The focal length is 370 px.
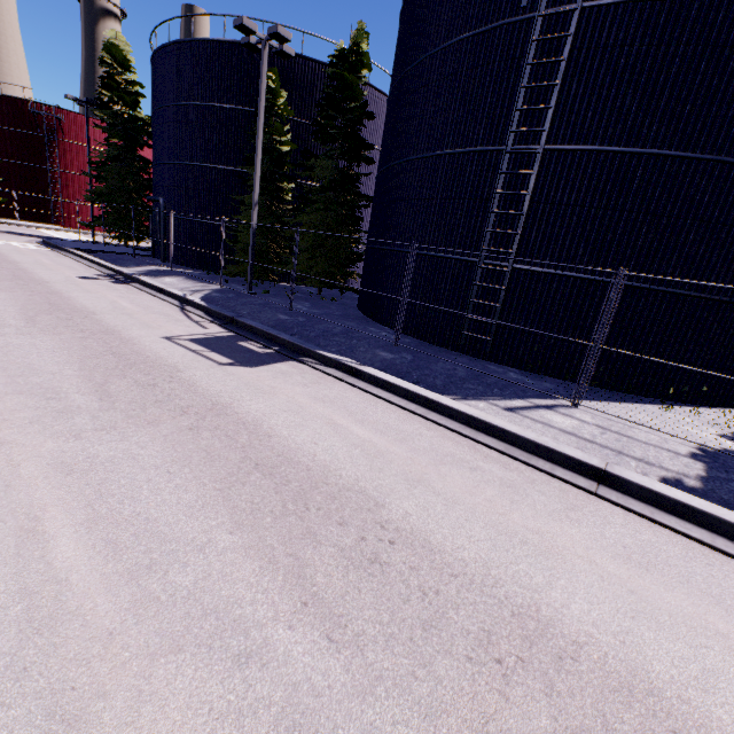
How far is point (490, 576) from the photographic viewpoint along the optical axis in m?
3.51

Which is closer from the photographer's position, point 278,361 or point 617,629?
point 617,629

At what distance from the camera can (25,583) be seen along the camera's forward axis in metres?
2.75

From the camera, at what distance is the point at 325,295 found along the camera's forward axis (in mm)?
21047

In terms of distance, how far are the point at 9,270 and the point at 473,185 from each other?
17295 mm

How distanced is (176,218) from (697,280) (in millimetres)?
25885

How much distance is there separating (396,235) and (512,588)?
12.6 m

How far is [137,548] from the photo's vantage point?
319 cm

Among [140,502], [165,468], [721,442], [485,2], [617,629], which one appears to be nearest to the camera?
[617,629]

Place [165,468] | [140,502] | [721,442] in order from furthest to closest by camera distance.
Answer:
1. [721,442]
2. [165,468]
3. [140,502]

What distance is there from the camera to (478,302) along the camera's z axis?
11.1m

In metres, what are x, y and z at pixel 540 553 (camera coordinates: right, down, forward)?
(1.86, 1.99, 3.92)

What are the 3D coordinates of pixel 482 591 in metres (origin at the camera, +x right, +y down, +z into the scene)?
(1.05, 2.04, 3.33)

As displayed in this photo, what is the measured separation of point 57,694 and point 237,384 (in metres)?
5.11

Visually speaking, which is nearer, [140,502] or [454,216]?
[140,502]

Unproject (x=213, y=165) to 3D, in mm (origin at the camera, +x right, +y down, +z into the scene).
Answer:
(-8930, -11740, 21406)

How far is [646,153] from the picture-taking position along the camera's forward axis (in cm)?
900

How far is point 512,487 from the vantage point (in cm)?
505

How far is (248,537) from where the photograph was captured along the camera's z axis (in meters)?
3.50

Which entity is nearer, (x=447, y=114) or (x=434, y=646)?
(x=434, y=646)

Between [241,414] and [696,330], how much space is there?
38.5ft

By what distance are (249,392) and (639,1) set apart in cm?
1240

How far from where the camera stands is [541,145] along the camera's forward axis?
31.6 ft
